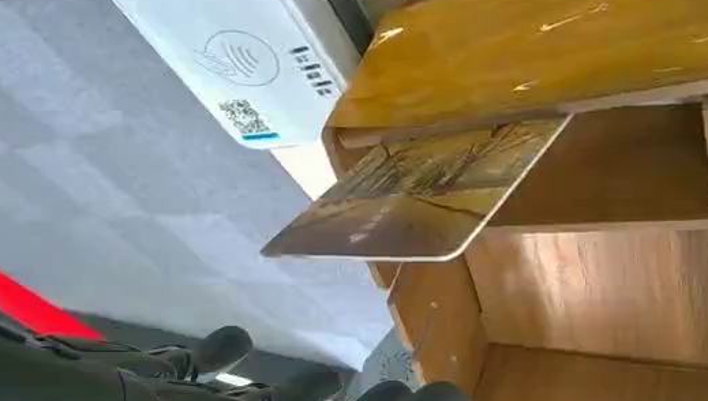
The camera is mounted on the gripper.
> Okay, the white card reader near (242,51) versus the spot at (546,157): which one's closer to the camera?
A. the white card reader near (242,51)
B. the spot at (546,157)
B.
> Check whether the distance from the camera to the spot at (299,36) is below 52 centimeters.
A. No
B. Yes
B.
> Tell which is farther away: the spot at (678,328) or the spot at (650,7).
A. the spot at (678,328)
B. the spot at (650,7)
A.
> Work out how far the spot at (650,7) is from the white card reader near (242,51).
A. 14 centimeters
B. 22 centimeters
A.
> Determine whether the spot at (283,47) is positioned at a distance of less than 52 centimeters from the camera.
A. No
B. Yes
B.
